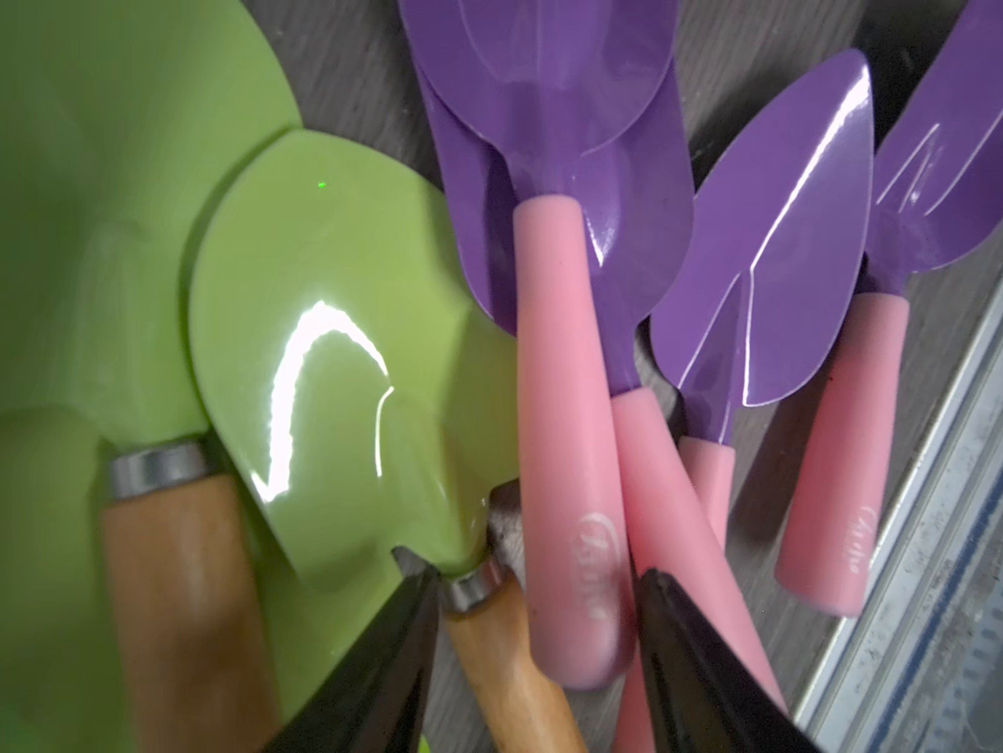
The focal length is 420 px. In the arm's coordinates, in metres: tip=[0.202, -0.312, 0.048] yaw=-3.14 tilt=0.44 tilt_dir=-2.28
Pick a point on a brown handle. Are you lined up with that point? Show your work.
Brown handle: at (504, 653)
Going straight down, the gripper lands at: (529, 600)
Offset right in the picture ≈ -0.003 m
Offset up in the picture ≈ -0.021 m
Picture right, in the arm's axes = (cos(yaw), sin(yaw)) = (cos(-3.14), sin(-3.14)) = (-1.000, -0.002)
Picture up, in the arm's axes = (-sin(yaw), cos(yaw)) = (0.002, -1.000)
Move = offset right × picture right + offset up × picture up = -0.003 × (-1.000, -0.002) + (-0.021) × (0.002, -1.000) = (0.003, 0.021) m
Goal = tip + move = (0.202, -0.312) + (0.003, 0.021) = (0.205, -0.291) m
Distance to move = √(0.003² + 0.021²) = 0.021 m
Lined up (within 0.02 m)? 0.021 ≥ 0.02, so no
